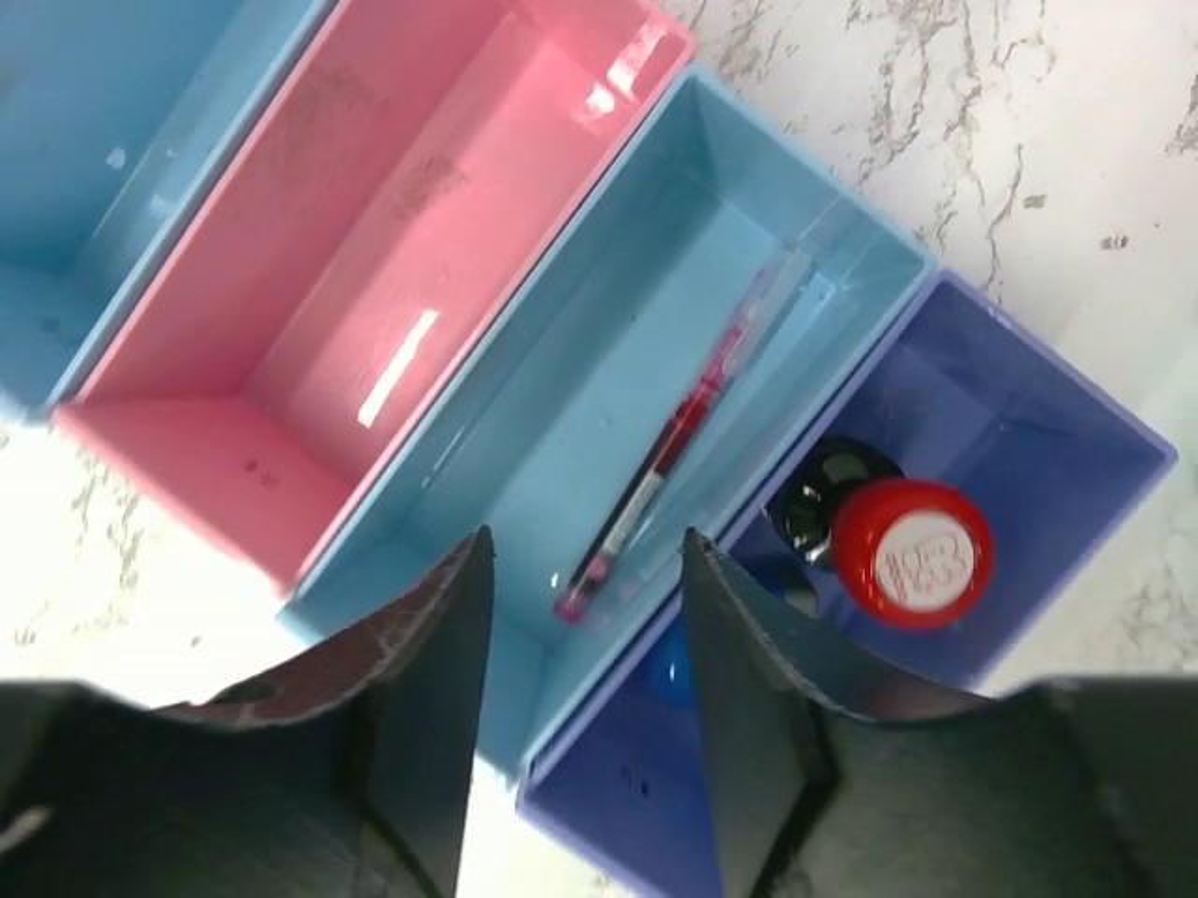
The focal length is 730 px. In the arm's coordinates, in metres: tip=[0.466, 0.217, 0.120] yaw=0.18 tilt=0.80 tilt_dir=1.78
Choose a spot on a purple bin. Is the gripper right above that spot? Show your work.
Purple bin: at (963, 397)
Where the gripper would land: (600, 492)
Error right in the image: about 0.118 m
Error up in the image: about 0.030 m
Image right, in the arm's axes = (cos(yaw), sin(yaw)) = (cos(0.18), sin(0.18)) = (0.984, 0.179)
Image up, in the arm's axes = (-sin(yaw), cos(yaw)) = (-0.179, 0.984)
Move = error right * image right + error up * image up = 0.118 * (0.984, 0.179) + 0.030 * (-0.179, 0.984) = (0.111, 0.051) m
Goal = tip + move = (0.466, 0.217) + (0.111, 0.051) = (0.577, 0.268) m
Length of the move = sqrt(0.111^2 + 0.051^2) = 0.122 m
Lined up (within 0.02 m)? 0.122 >= 0.02, so no
